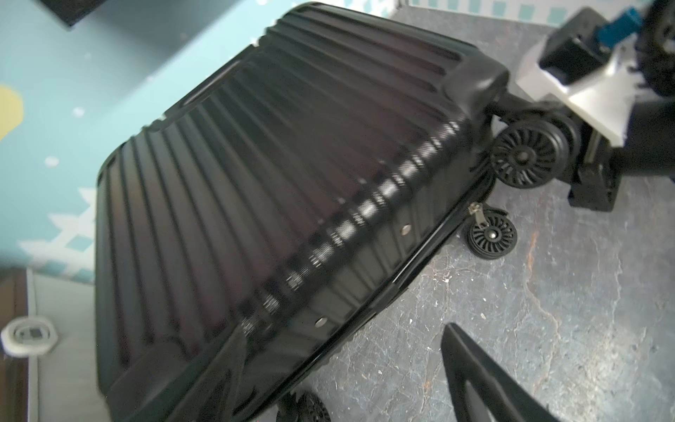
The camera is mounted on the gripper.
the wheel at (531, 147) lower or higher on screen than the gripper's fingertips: higher
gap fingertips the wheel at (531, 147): 19.3 centimeters
